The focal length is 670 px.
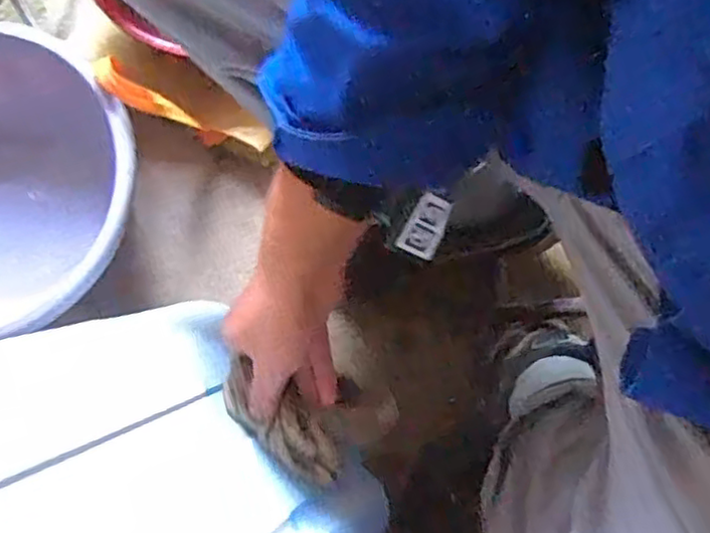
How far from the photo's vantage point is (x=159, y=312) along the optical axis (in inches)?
24.01

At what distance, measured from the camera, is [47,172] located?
81.4 cm

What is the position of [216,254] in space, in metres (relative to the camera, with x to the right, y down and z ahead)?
(-0.173, -0.014, 0.823)

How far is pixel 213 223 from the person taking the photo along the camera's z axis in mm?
824

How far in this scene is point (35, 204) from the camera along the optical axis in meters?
0.805

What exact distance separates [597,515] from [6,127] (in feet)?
2.468

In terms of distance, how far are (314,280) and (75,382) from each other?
19.6 cm

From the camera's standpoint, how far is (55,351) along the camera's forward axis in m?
0.497

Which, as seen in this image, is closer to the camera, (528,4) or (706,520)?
(528,4)

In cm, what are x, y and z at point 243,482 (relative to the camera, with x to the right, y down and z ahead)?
(-8.2, 15.8, 48.6)

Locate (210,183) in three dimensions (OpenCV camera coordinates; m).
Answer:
(-0.181, -0.104, 0.821)

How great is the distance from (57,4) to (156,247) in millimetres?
373

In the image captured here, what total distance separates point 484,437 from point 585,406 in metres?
0.159

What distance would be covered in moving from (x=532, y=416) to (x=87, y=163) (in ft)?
1.964

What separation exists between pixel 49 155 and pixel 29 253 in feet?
0.422

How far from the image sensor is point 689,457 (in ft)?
1.228

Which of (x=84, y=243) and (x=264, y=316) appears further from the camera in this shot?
(x=84, y=243)

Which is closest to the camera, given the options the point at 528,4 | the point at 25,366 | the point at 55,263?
the point at 528,4

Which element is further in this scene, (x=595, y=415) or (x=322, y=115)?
(x=595, y=415)

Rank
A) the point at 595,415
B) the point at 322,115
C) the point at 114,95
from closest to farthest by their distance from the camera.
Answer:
the point at 322,115
the point at 595,415
the point at 114,95

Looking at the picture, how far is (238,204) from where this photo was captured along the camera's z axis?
82.6cm

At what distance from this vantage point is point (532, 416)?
60.1cm

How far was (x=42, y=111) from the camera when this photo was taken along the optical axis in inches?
31.32
